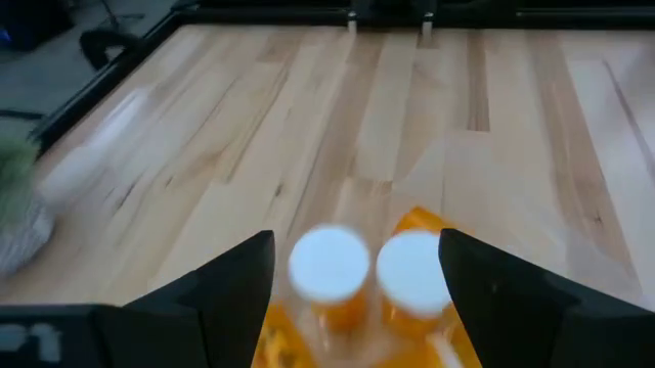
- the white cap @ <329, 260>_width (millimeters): 45
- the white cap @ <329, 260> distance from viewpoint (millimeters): 187
